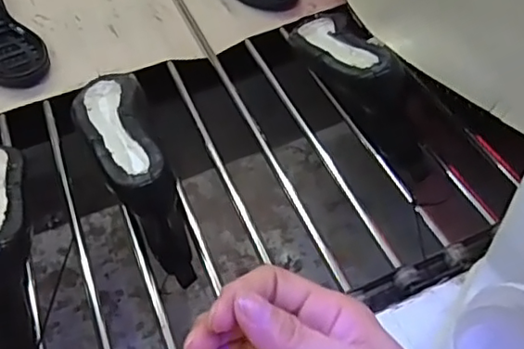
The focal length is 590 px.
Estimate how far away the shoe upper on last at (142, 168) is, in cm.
66.4
